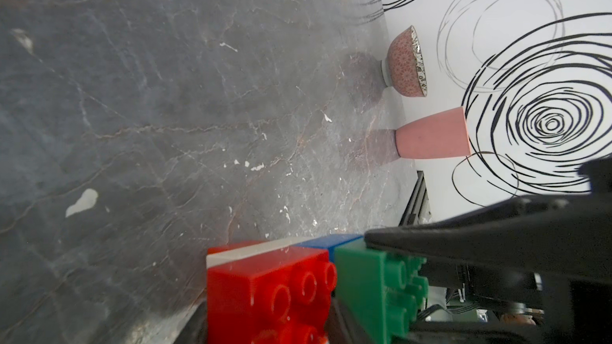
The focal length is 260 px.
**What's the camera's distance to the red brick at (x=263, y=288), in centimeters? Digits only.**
7.4

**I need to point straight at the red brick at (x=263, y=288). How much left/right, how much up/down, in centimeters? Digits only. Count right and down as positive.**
[-0.2, -2.5]

